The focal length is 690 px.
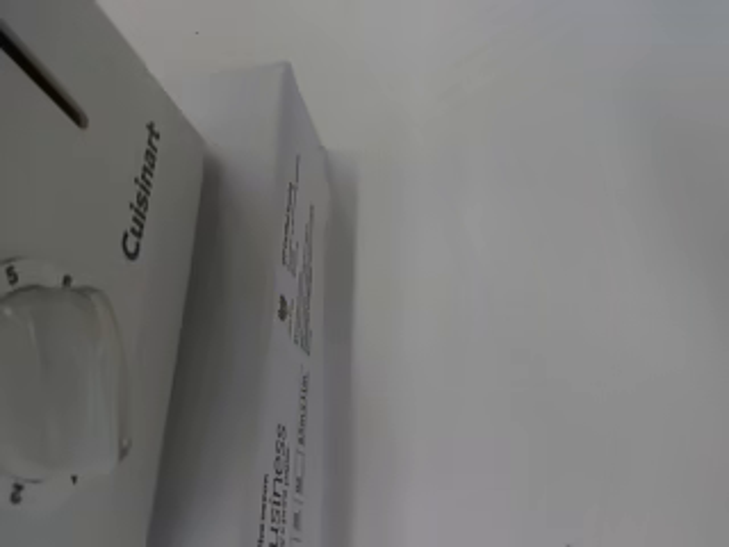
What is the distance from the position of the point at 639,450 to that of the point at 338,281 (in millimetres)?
128

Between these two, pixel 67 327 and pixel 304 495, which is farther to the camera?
pixel 304 495

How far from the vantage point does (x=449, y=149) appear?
0.304 metres

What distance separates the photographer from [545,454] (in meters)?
0.237

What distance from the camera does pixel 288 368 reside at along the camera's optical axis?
0.227 m

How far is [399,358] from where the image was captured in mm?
265

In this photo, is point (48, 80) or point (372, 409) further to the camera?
point (372, 409)

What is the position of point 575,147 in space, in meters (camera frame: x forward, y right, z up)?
(0.290, 0.086, 0.053)

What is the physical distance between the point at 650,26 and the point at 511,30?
0.199 feet

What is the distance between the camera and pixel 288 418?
0.727ft

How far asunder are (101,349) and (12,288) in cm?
2.1

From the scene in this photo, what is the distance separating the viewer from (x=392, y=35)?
343 mm

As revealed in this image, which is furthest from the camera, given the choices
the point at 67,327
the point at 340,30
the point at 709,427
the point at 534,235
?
the point at 340,30

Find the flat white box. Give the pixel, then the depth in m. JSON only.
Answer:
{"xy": [292, 377], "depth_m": 0.231}

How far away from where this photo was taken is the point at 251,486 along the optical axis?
0.627ft

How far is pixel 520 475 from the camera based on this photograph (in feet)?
0.773

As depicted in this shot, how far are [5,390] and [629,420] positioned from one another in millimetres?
191

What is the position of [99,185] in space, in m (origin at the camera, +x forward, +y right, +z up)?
(0.176, -0.068, 0.022)
